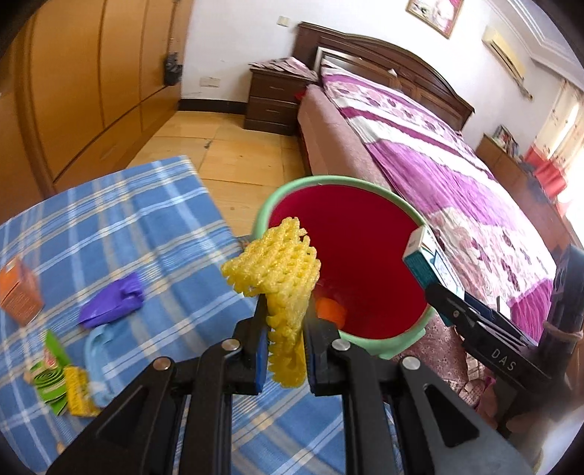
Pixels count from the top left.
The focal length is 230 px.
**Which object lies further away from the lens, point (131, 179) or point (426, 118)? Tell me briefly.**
Farther: point (426, 118)

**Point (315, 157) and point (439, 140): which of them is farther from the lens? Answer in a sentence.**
My answer is point (439, 140).

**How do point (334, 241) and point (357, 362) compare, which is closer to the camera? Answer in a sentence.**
I'd say point (357, 362).

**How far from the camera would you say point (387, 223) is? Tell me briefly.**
Roughly 34 centimetres from the viewpoint.

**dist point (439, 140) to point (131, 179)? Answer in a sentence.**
It comes to 176 centimetres.

